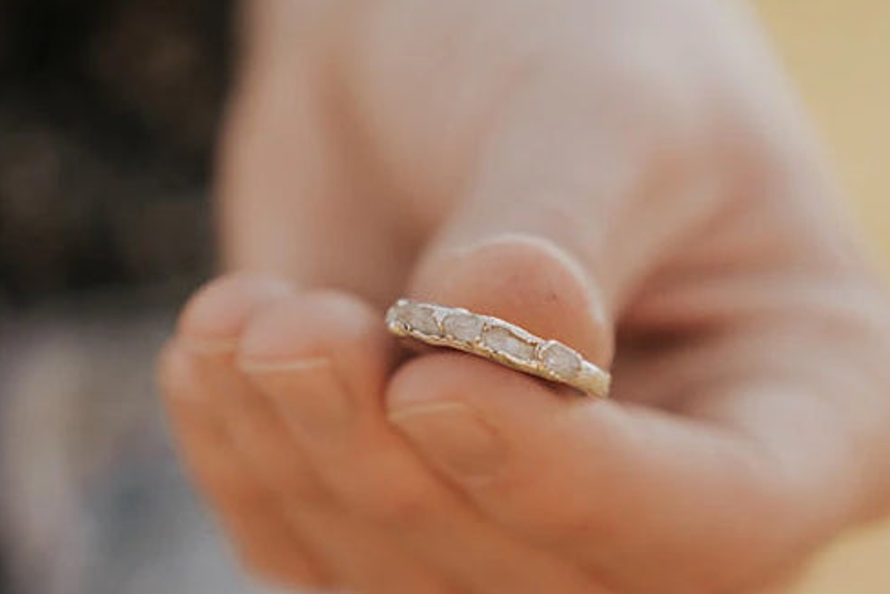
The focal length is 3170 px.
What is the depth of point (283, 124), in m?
0.309
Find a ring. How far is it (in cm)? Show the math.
Pixel: (497, 345)
Endpoints: (390, 308), (612, 381)
Span in the image = sqrt((612 - 390)^2 + (381 - 308)^2) = 234 px
Actual span: about 1.9 cm
Distance from the camera = focal length * actual span / span in the image = 3170 * 1.9 / 234 = 25.7 cm
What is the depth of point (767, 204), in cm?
29.6
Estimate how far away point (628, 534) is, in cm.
26.6
